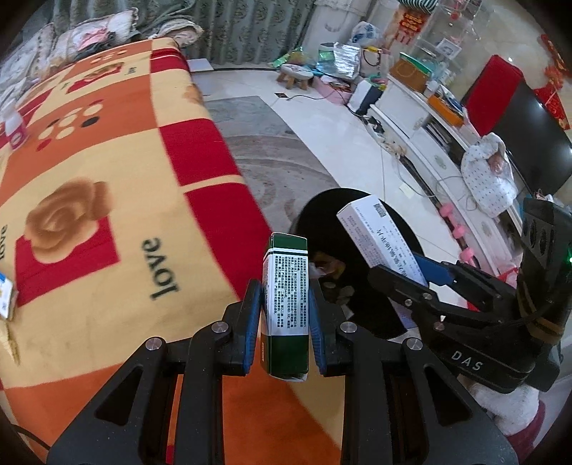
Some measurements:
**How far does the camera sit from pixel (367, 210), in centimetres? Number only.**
15.3

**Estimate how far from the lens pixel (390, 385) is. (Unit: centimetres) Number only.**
6.1

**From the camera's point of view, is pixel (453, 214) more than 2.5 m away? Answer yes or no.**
No

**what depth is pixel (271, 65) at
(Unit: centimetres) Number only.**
168.0

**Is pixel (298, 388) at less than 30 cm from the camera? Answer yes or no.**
Yes

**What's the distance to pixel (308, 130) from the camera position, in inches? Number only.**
46.9

